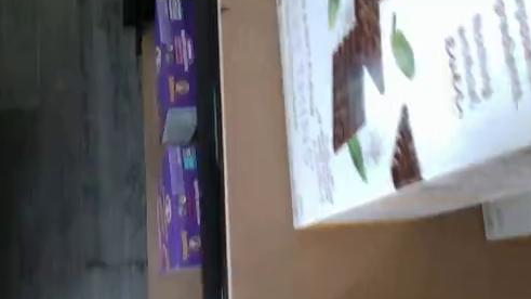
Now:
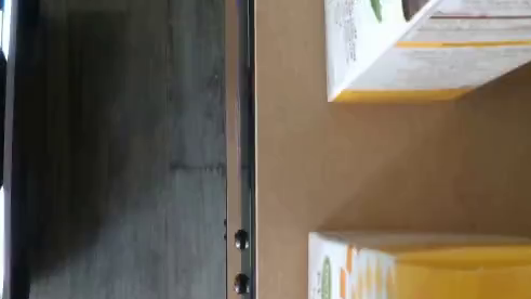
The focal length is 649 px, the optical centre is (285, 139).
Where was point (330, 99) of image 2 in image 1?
[297, 225]
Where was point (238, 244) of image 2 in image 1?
out of view
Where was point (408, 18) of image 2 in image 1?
[397, 188]
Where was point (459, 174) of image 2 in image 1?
[412, 290]
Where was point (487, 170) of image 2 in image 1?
[435, 285]
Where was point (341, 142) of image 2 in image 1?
[308, 266]
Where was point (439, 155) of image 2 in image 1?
[394, 273]
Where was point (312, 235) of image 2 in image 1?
out of view
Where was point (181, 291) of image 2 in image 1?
out of view
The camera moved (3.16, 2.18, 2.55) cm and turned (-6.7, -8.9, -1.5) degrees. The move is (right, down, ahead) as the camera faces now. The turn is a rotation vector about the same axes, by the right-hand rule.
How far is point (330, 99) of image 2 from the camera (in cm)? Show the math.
In image 1: (297, 225)
Lens distortion: small
Corrected for the turn = (297, 225) rotated by (6.7, 8.9, 1.5) degrees = (397, 151)
Shift in x = 397 - 330 = 67 px
Pixels from centre = 397 - 285 = 112 px
Depth = (focal length · move right - pixels from centre · move ahead) / shift = (649 · 3.16 - 112 · 2.55) / 67 = (2050.84 - 285.6) / 67 = 1765.24 / 67 = 26.3 cm
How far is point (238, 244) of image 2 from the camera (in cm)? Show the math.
In image 1: out of view, so can't triangulate
Depth ≈ 30.7 cm
